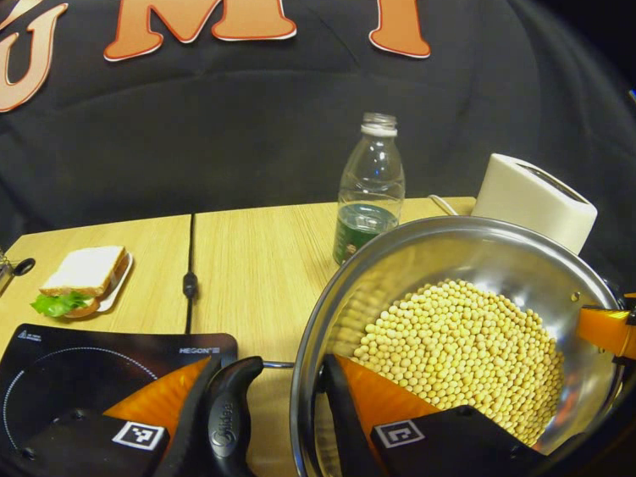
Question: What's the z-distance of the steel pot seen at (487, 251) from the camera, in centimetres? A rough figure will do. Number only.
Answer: 22

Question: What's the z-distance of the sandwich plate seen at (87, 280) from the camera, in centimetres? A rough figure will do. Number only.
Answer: 24

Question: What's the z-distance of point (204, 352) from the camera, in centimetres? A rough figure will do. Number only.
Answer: 19

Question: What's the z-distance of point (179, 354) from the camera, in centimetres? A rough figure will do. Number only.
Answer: 19

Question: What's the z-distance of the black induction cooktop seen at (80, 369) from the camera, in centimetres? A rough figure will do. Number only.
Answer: 14

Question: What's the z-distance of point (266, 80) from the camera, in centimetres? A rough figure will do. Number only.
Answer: 38

